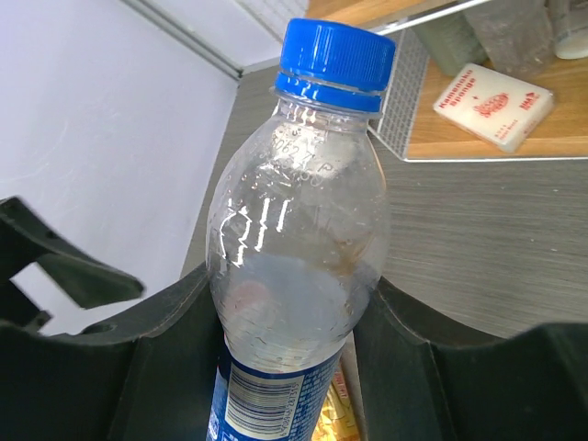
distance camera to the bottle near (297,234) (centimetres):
8.8
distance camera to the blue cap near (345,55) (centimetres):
8.3
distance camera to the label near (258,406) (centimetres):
11.4
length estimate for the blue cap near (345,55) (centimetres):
2.7
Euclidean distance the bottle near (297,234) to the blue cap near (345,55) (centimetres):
4.4
